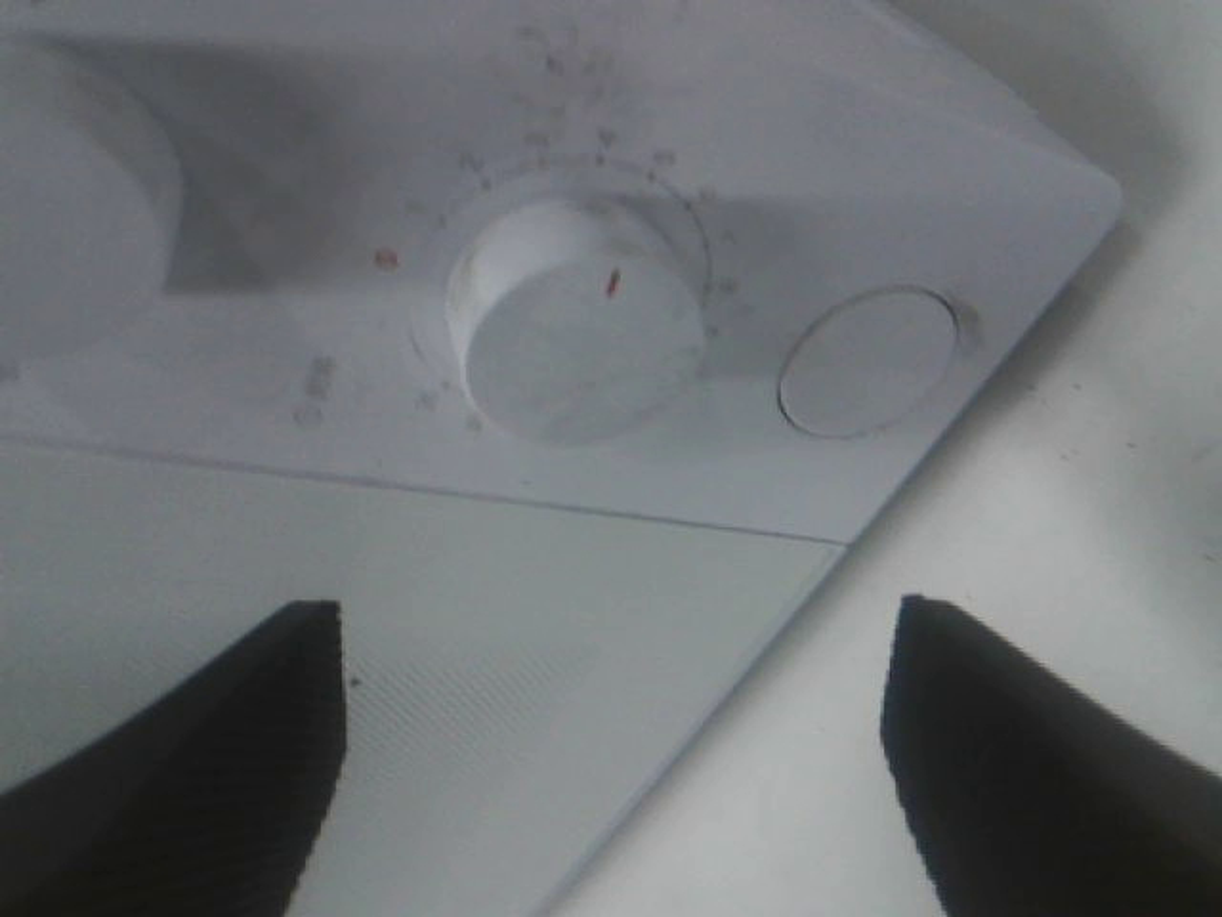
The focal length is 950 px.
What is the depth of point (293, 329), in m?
0.143
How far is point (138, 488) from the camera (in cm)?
15.6
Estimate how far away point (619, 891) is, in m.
0.308
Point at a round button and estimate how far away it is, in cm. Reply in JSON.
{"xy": [871, 360], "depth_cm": 17.7}
